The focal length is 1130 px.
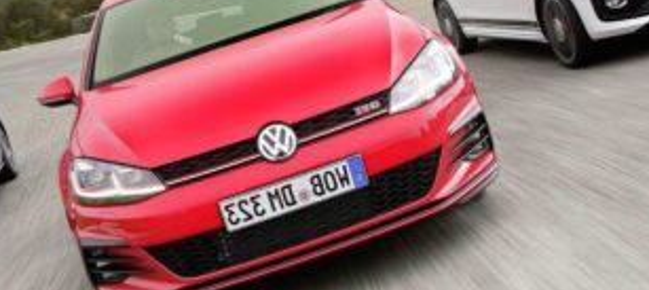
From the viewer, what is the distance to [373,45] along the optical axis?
4.88 m

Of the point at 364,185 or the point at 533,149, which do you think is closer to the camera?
the point at 364,185

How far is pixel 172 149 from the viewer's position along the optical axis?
4429mm

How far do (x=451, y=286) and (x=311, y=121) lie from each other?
828 millimetres

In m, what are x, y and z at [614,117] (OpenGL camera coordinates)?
(1.74, 0.17, -6.87)

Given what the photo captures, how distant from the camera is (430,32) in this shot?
5180 mm

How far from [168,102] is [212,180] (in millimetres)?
632

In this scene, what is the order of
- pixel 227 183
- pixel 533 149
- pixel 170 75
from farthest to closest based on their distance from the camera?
pixel 533 149
pixel 170 75
pixel 227 183

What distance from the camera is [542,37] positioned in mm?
9208

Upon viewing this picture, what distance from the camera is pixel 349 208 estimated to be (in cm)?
441

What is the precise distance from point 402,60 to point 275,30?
98 centimetres

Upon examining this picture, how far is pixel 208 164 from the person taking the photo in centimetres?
437

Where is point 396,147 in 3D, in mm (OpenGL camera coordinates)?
(279, -8, -4428)

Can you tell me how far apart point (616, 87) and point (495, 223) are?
2964mm

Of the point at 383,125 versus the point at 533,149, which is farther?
the point at 533,149

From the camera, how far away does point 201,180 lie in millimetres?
4349

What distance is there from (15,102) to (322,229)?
1724 centimetres

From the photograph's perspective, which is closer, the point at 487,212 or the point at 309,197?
the point at 309,197

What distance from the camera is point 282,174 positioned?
4301mm

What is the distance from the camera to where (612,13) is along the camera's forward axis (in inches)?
321

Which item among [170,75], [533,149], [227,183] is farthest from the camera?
[533,149]

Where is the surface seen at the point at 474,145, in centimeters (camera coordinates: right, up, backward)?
(63, 0, -483)

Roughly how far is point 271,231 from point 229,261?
21 centimetres
